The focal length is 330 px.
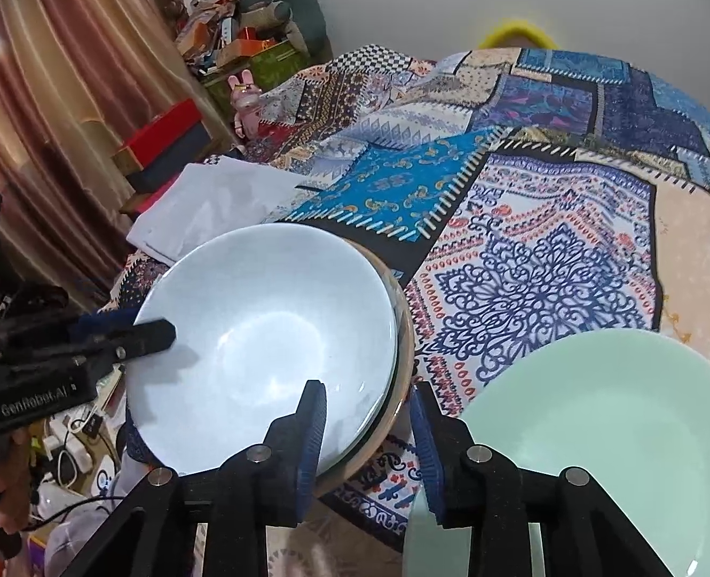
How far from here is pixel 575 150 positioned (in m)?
0.251

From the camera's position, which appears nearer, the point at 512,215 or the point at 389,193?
the point at 512,215

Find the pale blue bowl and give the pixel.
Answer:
(268,343)

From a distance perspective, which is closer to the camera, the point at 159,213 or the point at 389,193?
the point at 389,193

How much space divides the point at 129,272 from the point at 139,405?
57.3 centimetres

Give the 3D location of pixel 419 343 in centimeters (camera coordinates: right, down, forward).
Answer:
(3.8, 3.2, 19.1)

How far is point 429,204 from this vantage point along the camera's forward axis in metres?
0.267

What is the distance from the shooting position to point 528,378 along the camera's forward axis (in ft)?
0.418

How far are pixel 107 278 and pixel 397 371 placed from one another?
5.659 feet

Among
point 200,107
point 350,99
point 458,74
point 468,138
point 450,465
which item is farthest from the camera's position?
point 200,107

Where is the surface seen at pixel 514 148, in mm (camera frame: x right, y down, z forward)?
(161, -146, 288)

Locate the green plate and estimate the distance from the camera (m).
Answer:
(614, 439), 0.107 m

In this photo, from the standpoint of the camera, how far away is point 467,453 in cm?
7.3

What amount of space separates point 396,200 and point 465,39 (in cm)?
136.8

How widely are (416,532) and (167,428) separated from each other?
127 millimetres

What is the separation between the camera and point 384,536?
12.4 centimetres

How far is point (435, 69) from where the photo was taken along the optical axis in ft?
2.184

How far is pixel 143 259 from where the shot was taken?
0.596m

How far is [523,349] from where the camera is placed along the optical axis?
0.160m
